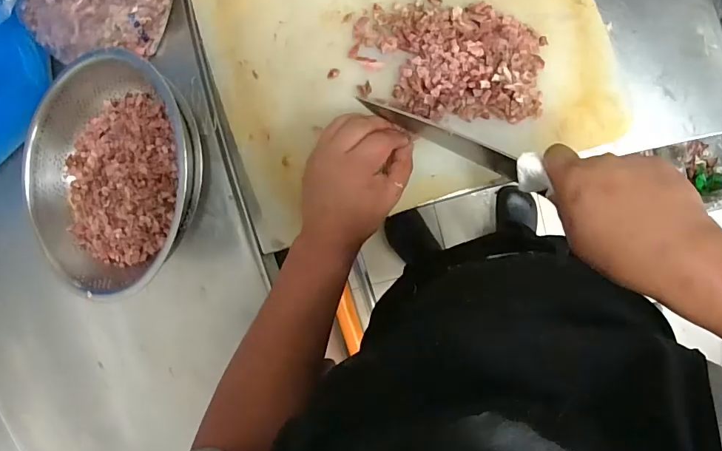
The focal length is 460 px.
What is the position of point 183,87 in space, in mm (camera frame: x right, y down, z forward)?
(-209, -165, 488)

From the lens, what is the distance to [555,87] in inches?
15.61

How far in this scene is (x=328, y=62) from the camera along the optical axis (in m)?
0.426

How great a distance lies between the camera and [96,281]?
0.436 m

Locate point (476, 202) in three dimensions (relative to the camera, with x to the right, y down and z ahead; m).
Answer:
(0.316, -0.066, 1.225)

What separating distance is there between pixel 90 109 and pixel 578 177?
0.505m

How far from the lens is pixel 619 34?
0.404 metres

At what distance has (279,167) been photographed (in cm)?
44.6

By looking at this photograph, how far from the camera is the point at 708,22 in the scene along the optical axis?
382 mm

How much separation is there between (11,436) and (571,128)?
1.007 m

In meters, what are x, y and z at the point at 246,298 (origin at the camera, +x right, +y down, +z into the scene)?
(-0.139, 0.085, 0.531)

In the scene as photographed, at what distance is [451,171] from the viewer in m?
0.424

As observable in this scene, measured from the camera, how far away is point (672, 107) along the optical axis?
406 millimetres

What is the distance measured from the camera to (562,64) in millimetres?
393
